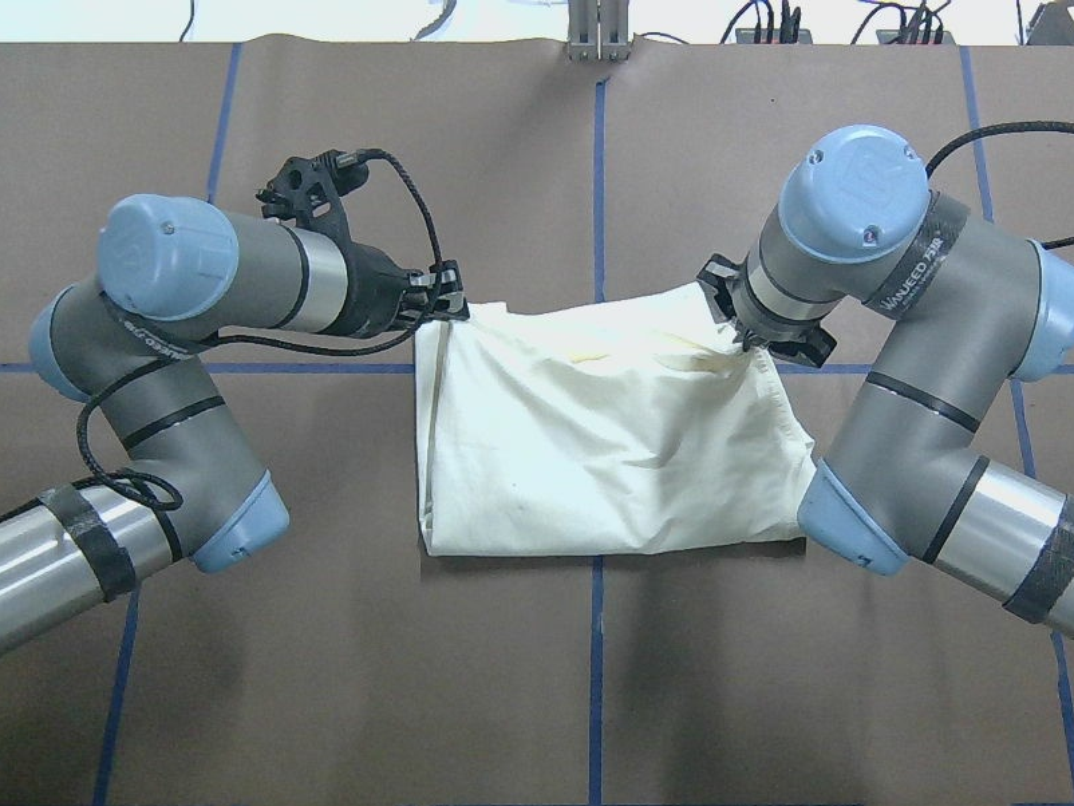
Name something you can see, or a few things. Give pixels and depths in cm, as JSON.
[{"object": "aluminium frame post", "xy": [597, 30], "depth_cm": 99.2}, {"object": "black power adapter box", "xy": [1054, 23], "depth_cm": 112.2}]
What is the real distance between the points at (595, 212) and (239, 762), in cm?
61.4
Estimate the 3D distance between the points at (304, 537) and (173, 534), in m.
0.197
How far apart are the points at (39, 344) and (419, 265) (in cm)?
37.2
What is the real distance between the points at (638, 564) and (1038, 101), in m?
0.682
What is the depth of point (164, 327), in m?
0.615
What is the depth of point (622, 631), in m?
0.811
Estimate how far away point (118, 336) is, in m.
0.624
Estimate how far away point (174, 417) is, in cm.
64.5
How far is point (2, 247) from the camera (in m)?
0.936
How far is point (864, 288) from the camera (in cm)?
56.9
